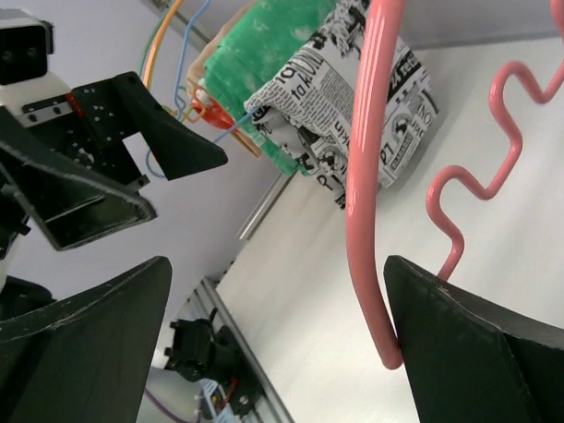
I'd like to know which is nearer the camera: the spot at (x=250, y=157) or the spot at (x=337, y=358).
the spot at (x=337, y=358)
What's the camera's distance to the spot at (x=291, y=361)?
0.593 m
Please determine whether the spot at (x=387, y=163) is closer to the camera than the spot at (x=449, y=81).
yes
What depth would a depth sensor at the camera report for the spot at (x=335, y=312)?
0.579 m
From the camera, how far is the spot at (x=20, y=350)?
0.066 m
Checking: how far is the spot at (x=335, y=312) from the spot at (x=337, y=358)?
0.073 m
